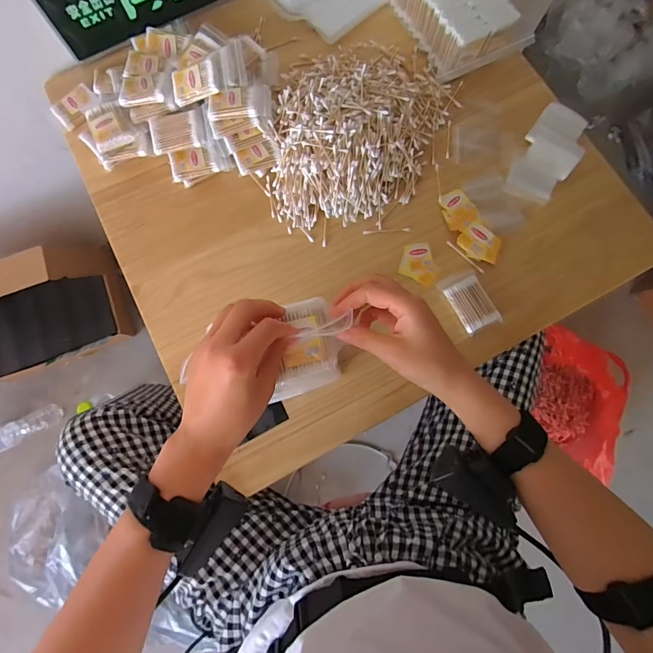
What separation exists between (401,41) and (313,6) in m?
0.17

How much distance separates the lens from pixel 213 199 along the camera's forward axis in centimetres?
60.1

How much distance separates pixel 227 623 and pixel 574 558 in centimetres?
39.5

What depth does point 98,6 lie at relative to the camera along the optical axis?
0.55 meters

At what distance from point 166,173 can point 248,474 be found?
487 millimetres

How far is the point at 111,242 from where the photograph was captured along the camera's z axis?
576 millimetres

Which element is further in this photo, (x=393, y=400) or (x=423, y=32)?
(x=423, y=32)

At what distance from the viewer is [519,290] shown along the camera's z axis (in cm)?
60.4

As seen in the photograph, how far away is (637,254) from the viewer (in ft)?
2.02

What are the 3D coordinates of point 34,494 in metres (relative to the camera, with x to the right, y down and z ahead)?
(-0.712, 0.405, 0.921)

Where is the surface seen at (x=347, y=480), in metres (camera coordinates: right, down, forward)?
(0.055, 0.411, 1.043)

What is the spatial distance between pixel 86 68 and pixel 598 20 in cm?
155.2

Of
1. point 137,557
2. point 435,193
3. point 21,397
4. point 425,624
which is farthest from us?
point 21,397

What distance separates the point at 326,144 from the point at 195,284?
0.949 ft

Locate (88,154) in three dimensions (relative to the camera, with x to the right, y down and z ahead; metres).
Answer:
(-0.390, -0.283, 0.586)

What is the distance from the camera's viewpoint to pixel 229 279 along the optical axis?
57.8 centimetres

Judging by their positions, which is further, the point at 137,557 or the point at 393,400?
the point at 393,400

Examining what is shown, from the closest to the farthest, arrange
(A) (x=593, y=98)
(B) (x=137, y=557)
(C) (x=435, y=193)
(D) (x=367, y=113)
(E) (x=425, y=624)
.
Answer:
(B) (x=137, y=557) < (E) (x=425, y=624) < (D) (x=367, y=113) < (C) (x=435, y=193) < (A) (x=593, y=98)

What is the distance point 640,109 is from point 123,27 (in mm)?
1560

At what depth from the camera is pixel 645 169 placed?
51.09 inches

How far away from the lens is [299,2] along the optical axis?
0.62 metres

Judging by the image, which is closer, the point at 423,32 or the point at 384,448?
the point at 423,32

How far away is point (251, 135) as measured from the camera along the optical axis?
1.833 feet
